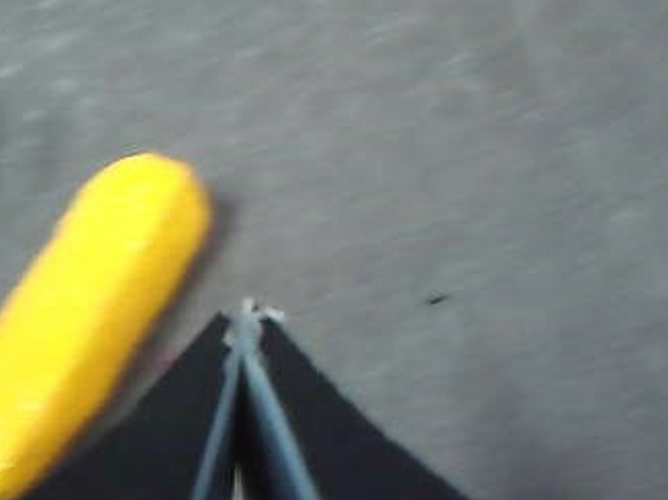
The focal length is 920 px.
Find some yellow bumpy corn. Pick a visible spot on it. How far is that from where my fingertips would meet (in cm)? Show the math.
Where the fingertips would meet: at (258, 376), depth: about 12.3 cm
Yellow bumpy corn: at (45, 364), depth: about 27.3 cm
Forward = object depth - fingertip depth = 27.3 - 12.3 = 15.0 cm
Right of the fingertips: about -6.2 cm
Down from the fingertips: about 3.2 cm
Distance = sqrt(forward^2 + right^2 + down^2) = sqrt(15.0^2 + (-6.2)^2 + 3.2^2) = 16.5 cm
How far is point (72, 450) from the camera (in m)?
0.28
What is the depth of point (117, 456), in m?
0.09
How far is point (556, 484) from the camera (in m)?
0.23
